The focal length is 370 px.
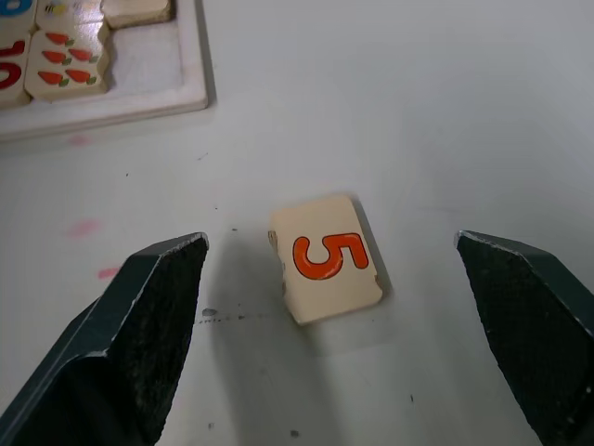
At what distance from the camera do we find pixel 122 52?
0.144 m

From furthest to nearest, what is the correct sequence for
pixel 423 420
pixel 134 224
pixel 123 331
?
pixel 134 224, pixel 423 420, pixel 123 331

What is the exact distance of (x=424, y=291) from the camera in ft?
0.338

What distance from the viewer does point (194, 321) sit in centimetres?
10.2

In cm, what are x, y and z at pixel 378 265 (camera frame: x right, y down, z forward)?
(2.4, 1.3, 10.7)

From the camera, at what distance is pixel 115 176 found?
0.121 metres

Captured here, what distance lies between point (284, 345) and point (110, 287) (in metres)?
0.050

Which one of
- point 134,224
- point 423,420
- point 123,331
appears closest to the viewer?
point 123,331

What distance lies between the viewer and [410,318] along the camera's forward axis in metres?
0.100

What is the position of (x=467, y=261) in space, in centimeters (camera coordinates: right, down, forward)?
(4.6, 1.1, 9.6)

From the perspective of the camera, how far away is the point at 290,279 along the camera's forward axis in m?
0.104

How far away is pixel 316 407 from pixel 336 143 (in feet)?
0.269

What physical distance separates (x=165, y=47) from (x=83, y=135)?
0.161 ft

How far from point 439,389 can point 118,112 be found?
137 mm

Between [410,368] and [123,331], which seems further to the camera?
[410,368]

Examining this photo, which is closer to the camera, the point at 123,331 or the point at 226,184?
the point at 123,331

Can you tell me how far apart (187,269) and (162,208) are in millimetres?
36

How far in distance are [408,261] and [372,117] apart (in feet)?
0.179

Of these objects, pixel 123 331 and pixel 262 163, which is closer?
pixel 123 331

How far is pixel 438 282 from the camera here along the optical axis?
10.4 centimetres

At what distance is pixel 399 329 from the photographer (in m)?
0.099

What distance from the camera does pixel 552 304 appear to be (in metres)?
0.065

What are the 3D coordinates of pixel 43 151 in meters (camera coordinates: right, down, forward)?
(-0.089, -0.024, 0.126)
